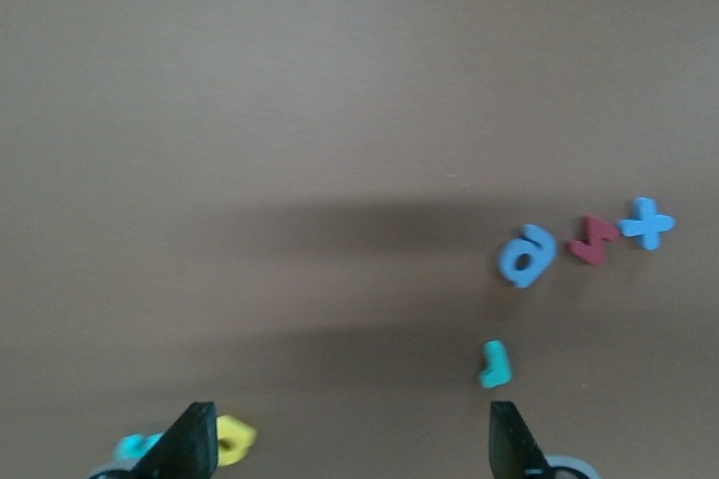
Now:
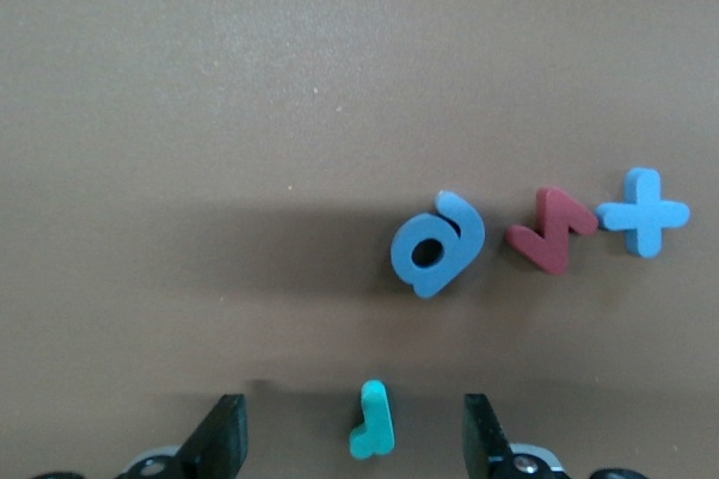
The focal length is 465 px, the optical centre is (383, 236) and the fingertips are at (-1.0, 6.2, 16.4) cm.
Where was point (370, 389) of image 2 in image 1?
[492, 346]
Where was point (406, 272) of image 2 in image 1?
[510, 275]
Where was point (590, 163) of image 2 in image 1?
[612, 196]
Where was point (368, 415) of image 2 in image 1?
[492, 361]
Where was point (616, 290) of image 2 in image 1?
[634, 271]
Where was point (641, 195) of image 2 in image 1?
[644, 213]
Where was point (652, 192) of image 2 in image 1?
[651, 211]
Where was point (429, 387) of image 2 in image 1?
[528, 341]
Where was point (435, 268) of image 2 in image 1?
[527, 270]
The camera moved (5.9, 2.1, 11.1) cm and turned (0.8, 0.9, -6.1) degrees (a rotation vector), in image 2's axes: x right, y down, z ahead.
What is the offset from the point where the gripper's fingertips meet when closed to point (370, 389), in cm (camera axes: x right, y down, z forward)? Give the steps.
Match in image 1: (492, 346)
Lens distortion: small
Without the rotation = (492, 346) rotated by (-0.8, -0.9, 6.1) degrees = (472, 363)
Shift in x = 472 - 370 = 102 px
Pixels from centre = 472 - 383 = 89 px
Depth = (focal length · move right - pixels from centre · move ahead) / shift = (465 · 5.9 - 89 · 11.1) / 102 = (2743.5 - 987.9) / 102 = 1755.6 / 102 = 17.2 cm
Right of the camera = (x - centre x) · depth / focal length = (370 - 383) · 17.2 / 465 = -0.5 cm
Down from the camera = (y - centre y) · depth / focal length = (389 - 236) · 17.2 / 465 = 5.7 cm
Offset = (right, down, depth) - fingertips = (-0.5, 5.7, 17.2) - (-1.0, 6.2, 16.4) = (0.5, -0.5, 0.8) cm
Between the fingers? maybe
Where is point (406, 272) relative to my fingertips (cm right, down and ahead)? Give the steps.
Match in image 1: (510, 275)
Lens distortion: small
Without the rotation = (510, 275) rotated by (-0.8, -0.9, 6.1) degrees = (497, 294)
Shift in x = 497 - 406 = 91 px
Pixels from centre = 497 - 383 = 114 px
Depth = (focal length · move right - pixels from centre · move ahead) / shift = (465 · 5.9 - 114 · 11.1) / 91 = (2743.5 - 1265.4) / 91 = 1478.1 / 91 = 16.2 cm
Right of the camera = (x - centre x) · depth / focal length = (406 - 383) · 16.2 / 465 = 0.8 cm
Down from the camera = (y - centre y) · depth / focal length = (272 - 236) · 16.2 / 465 = 1.3 cm
Offset = (right, down, depth) - fingertips = (0.8, 1.3, 16.2) - (-1.0, 6.2, 16.4) = (1.8, -4.9, -0.2) cm
Between the fingers? no
